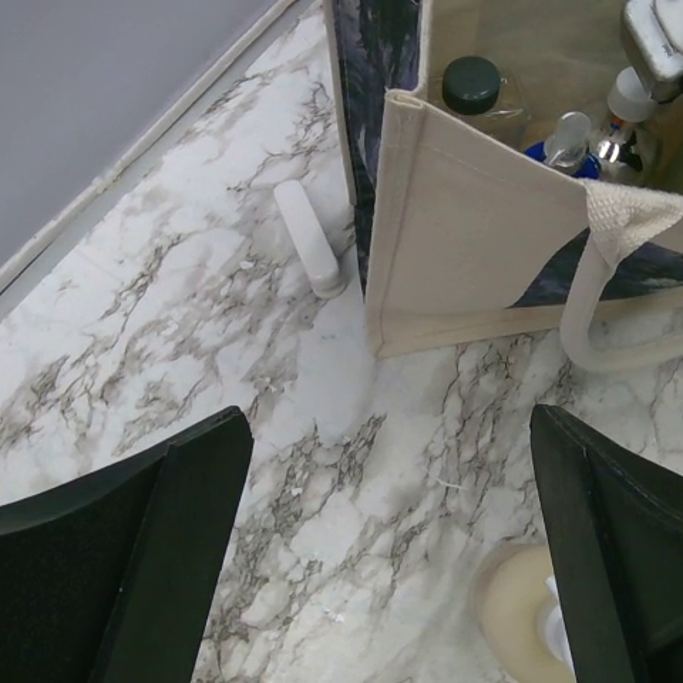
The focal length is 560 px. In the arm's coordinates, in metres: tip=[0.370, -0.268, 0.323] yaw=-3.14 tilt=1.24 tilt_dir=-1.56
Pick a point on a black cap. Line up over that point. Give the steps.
Black cap: pixel (470, 77)
Going straight down, the gripper lands at: (413, 514)
Error right in the image ≈ 0.040 m
Error up in the image ≈ 0.240 m
Image right, in the arm's axes = (cos(yaw), sin(yaw)) = (cos(-3.14), sin(-3.14)) = (-1.000, -0.002)
Image up, in the arm's axes = (-sin(yaw), cos(yaw)) = (0.002, -1.000)
Move = error right × image right + error up × image up = 0.040 × (-1.000, -0.002) + 0.240 × (0.002, -1.000) = (-0.040, -0.240) m
New position = tip + move = (0.370, -0.268) + (-0.040, -0.240) = (0.330, -0.508) m
Length of the move = √((-0.040)² + (-0.240)²) = 0.243 m
Lined up before moving (within 0.02 m)? 0.243 ≥ 0.02, so no
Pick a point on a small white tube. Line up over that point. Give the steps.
Small white tube: pixel (302, 221)
Going straight down, the gripper lands at: (413, 514)
Error right in the image ≈ -0.092 m
Error up in the image ≈ 0.234 m
Image right, in the arm's axes = (cos(yaw), sin(yaw)) = (cos(-3.14), sin(-3.14)) = (-1.000, -0.002)
Image up, in the arm's axes = (-sin(yaw), cos(yaw)) = (0.002, -1.000)
Move = error right × image right + error up × image up = -0.092 × (-1.000, -0.002) + 0.234 × (0.002, -1.000) = (0.092, -0.234) m
New position = tip + move = (0.370, -0.268) + (0.092, -0.234) = (0.462, -0.502) m
Length of the move = √(0.092² + (-0.234)²) = 0.251 m
Lined up before moving (within 0.02 m)? 0.251 ≥ 0.02, so no
